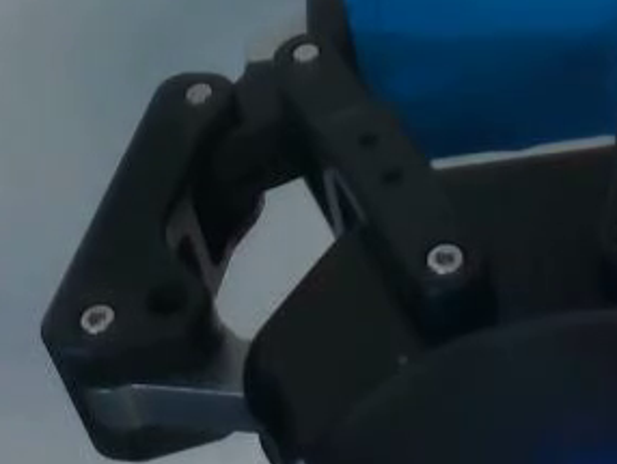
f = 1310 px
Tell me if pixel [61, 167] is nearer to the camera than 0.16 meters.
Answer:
No
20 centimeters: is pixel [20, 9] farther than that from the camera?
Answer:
Yes
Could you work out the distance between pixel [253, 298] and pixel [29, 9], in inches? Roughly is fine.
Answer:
5 inches
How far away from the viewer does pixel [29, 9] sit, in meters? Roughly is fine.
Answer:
0.35 meters
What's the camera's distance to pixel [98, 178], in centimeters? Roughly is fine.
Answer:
39 centimeters
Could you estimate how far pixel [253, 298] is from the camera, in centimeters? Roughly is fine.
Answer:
43 centimeters
